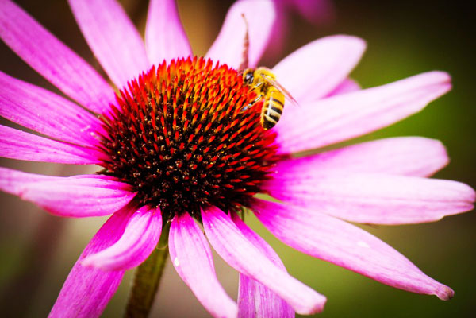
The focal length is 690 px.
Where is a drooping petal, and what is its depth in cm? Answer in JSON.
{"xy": [345, 247], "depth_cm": 12.0}
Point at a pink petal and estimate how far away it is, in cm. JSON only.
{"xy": [374, 195], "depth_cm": 13.0}
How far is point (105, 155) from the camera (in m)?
0.129
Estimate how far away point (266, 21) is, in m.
0.158
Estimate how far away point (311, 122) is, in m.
0.146
